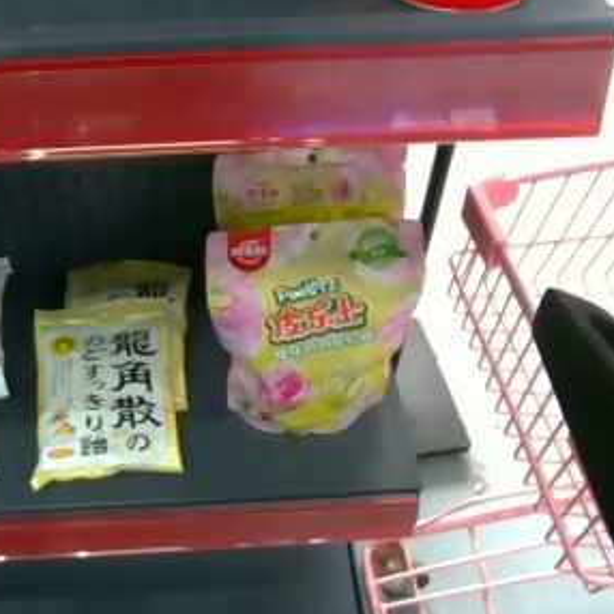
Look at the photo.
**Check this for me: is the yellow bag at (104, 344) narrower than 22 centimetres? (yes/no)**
Yes

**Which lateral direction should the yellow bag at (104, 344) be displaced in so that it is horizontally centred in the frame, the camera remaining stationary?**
Right

